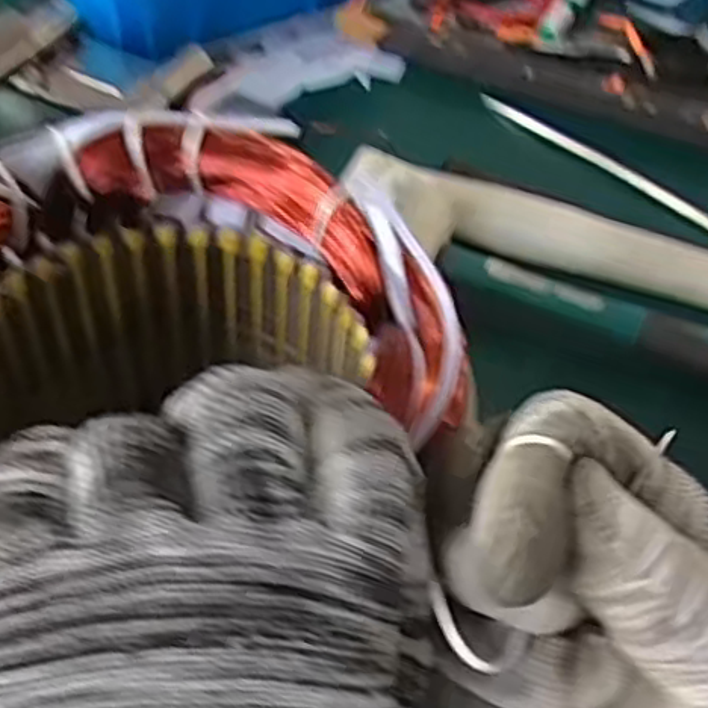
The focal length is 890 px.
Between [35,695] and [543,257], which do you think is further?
[543,257]

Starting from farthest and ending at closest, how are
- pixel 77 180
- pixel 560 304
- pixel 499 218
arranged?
pixel 499 218 > pixel 560 304 > pixel 77 180

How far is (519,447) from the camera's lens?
17.3 centimetres

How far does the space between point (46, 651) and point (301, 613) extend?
4.3cm

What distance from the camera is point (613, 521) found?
16.7 cm

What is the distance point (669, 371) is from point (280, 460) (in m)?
0.30

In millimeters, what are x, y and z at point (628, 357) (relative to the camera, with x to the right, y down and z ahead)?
(130, 2, 418)

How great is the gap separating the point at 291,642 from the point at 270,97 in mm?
489

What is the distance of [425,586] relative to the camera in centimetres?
18.3

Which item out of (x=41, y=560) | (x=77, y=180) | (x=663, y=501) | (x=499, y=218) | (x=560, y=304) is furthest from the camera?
(x=499, y=218)

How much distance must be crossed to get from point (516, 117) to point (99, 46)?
255 millimetres

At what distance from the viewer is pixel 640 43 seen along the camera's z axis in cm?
59.5

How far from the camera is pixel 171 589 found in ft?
0.49

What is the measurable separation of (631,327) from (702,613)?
25.7 centimetres

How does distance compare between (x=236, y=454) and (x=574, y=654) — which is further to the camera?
(x=574, y=654)

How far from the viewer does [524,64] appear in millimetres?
556

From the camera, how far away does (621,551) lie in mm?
166

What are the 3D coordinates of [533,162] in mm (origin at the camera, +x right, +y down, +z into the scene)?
(107, -113, 533)

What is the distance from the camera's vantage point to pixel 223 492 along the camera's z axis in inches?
6.11

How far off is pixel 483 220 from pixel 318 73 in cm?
20.2

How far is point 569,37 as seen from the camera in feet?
1.95

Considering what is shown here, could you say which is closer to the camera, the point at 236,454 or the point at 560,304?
the point at 236,454

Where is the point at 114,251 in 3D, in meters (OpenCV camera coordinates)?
(-0.069, -0.029, 0.261)
